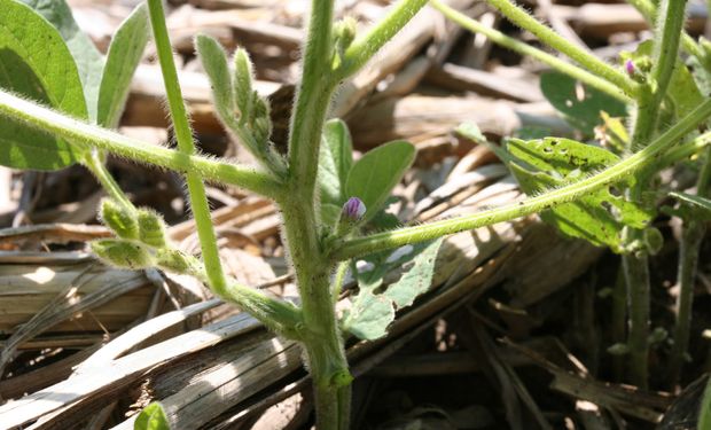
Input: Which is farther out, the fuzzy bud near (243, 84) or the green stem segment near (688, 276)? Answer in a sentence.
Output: Comparing the green stem segment near (688, 276) and the fuzzy bud near (243, 84), the more distant object is the green stem segment.
